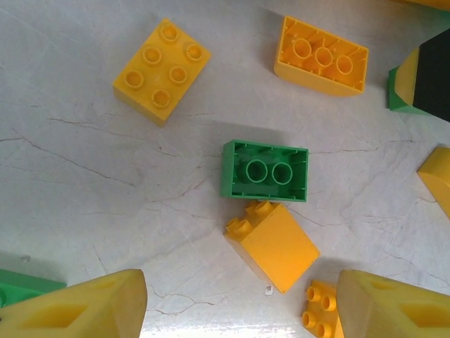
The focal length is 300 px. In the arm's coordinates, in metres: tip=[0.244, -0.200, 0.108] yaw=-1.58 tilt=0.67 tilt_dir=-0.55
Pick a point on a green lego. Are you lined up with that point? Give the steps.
Green lego: at (260, 171)
Spot straight below the gripper: (183, 248)
Gap right in the picture ≈ 0.040 m
Gap up in the picture ≈ 0.044 m
Picture right, in the arm's axes = (cos(yaw), sin(yaw)) = (cos(-1.58), sin(-1.58)) = (-0.009, -1.000)
Picture up, in the arm's axes = (-sin(yaw), cos(yaw)) = (1.000, -0.009)
Move = gap right × picture right + gap up × picture up = 0.040 × (-0.009, -1.000) + 0.044 × (1.000, -0.009) = (0.044, -0.040) m
New position = tip + move = (0.244, -0.200) + (0.044, -0.040) = (0.288, -0.240) m
Distance to move = √(0.044² + (-0.040)²) = 0.059 m
Lined up (within 0.02 m)? 0.059 ≥ 0.02, so no
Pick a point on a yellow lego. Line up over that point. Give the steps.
Yellow lego: at (157, 77)
Spot straight below the gripper: (183, 248)
Gap right in the picture ≈ -0.019 m
Gap up in the picture ≈ 0.092 m
Picture right, in the arm's axes = (cos(yaw), sin(yaw)) = (cos(-1.58), sin(-1.58)) = (-0.009, -1.000)
Picture up, in the arm's axes = (-sin(yaw), cos(yaw)) = (1.000, -0.009)
Move = gap right × picture right + gap up × picture up = -0.019 × (-0.009, -1.000) + 0.092 × (1.000, -0.009) = (0.092, 0.018) m
New position = tip + move = (0.244, -0.200) + (0.092, 0.018) = (0.336, -0.182) m
Distance to move = √(0.092² + 0.018²) = 0.094 m
Already lined up (within 0.02 m)? 0.094 ≥ 0.02, so no
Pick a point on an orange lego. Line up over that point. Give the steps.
Orange lego: at (318, 60)
Spot straight below the gripper: (183, 248)
Gap right in the picture ≈ 0.083 m
Gap up in the picture ≈ 0.118 m
Picture right, in the arm's axes = (cos(yaw), sin(yaw)) = (cos(-1.58), sin(-1.58)) = (-0.009, -1.000)
Picture up, in the arm's axes = (-sin(yaw), cos(yaw)) = (1.000, -0.009)
Move = gap right × picture right + gap up × picture up = 0.083 × (-0.009, -1.000) + 0.118 × (1.000, -0.009) = (0.117, -0.084) m
New position = tip + move = (0.244, -0.200) + (0.117, -0.084) = (0.361, -0.284) m
Distance to move = √(0.117² + (-0.084)²) = 0.144 m
Already lined up (within 0.02 m)? 0.144 ≥ 0.02, so no
